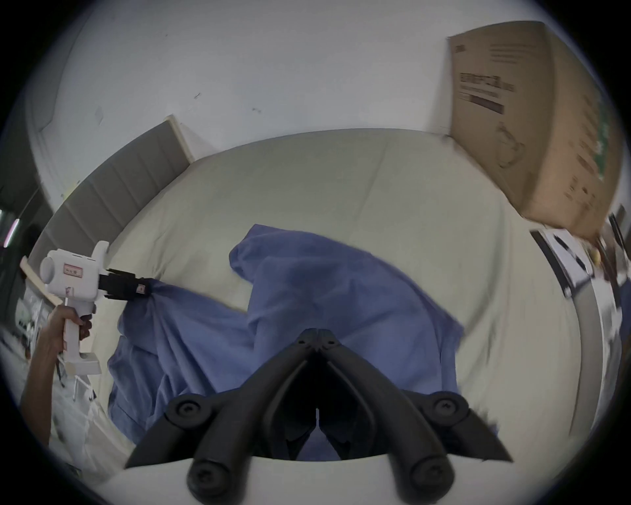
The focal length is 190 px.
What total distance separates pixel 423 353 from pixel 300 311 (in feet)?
0.446

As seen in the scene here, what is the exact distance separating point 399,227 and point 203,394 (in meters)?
0.350

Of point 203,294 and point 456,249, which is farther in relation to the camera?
point 203,294

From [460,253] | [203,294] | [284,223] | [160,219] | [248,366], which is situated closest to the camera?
[248,366]

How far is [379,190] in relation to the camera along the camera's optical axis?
347mm

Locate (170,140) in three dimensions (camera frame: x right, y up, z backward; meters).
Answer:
(-0.882, 0.684, -0.775)

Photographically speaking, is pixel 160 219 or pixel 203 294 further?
pixel 160 219

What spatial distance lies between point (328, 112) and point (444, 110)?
533 millimetres

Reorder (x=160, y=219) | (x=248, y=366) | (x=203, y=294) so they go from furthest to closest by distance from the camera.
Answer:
(x=160, y=219) > (x=203, y=294) > (x=248, y=366)

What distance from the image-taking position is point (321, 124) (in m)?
0.746

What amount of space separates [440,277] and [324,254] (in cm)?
15.7

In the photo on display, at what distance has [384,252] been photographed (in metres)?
0.247

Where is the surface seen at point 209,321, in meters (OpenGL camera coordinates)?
(-0.139, -0.090, -0.211)

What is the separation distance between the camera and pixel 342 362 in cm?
7.1

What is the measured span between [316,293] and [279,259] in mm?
68

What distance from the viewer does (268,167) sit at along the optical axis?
0.523m

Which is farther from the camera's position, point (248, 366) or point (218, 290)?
point (218, 290)

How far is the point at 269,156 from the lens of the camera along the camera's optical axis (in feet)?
1.990

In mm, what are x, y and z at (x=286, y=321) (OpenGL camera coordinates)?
(-30, -71, -183)

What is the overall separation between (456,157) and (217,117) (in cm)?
113.5

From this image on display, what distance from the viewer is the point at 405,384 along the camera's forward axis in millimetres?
131

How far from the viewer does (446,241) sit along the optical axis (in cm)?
23.9

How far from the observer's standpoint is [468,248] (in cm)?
22.2
